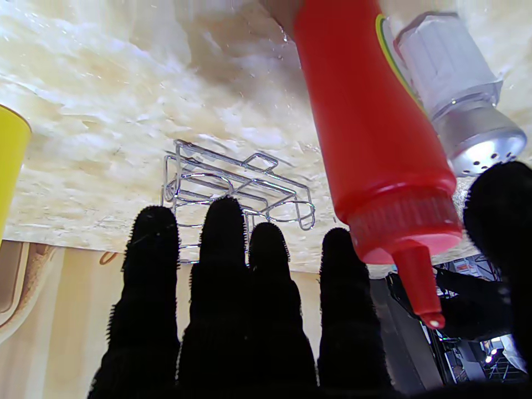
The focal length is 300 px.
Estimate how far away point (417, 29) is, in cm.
16.7
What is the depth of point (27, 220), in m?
0.328
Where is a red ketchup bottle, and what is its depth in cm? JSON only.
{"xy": [388, 172], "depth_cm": 10.1}
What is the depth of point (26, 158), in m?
0.236
